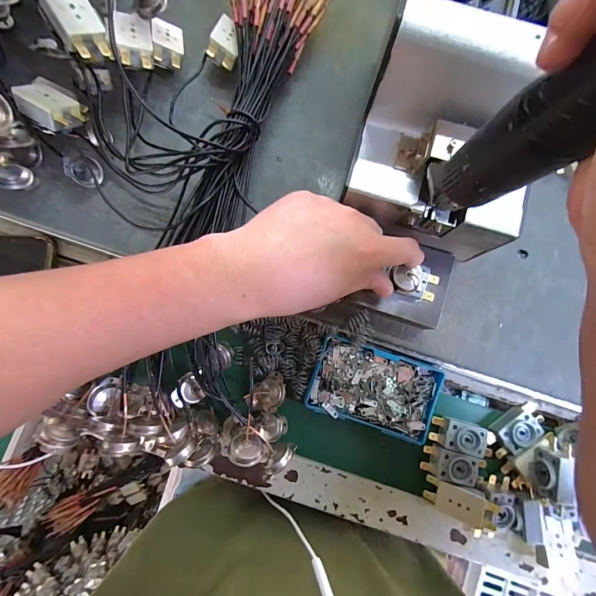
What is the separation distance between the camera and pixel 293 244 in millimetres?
188

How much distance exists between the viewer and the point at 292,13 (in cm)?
28.1

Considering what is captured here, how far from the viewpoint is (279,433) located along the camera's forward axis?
292mm

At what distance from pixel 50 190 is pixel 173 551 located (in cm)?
33.2

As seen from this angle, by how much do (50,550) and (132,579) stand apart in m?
0.645

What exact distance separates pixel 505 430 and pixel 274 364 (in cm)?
22.6

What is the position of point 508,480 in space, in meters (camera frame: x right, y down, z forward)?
(0.195, 0.169, 0.299)

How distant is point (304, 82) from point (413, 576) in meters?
0.492

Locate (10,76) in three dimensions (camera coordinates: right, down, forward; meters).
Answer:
(-0.273, -0.211, 0.306)

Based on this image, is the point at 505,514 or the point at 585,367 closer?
the point at 585,367

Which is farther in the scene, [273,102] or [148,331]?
[273,102]

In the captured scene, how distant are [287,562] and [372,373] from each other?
17.7 centimetres

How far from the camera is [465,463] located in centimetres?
29.5

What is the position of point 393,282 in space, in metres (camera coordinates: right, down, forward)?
(0.077, -0.013, 0.259)

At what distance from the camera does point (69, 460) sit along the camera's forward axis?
767 millimetres

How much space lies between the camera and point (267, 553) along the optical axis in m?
0.281

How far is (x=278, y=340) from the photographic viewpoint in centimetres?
30.4

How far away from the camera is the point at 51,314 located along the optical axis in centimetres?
14.7

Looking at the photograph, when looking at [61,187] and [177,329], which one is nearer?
[177,329]

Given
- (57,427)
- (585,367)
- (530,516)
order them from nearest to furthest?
(585,367) → (57,427) → (530,516)

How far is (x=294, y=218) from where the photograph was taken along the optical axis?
0.198m

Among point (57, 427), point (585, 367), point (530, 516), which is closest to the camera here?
point (585, 367)
